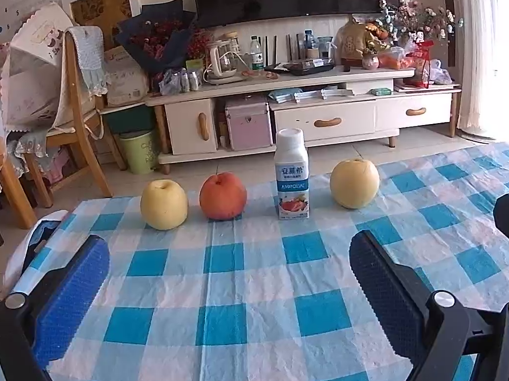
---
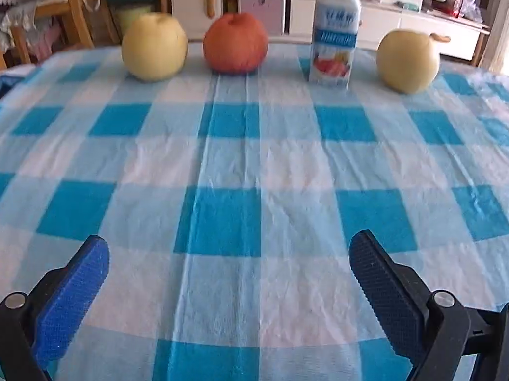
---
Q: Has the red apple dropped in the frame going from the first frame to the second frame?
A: no
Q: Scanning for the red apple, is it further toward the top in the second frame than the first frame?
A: yes
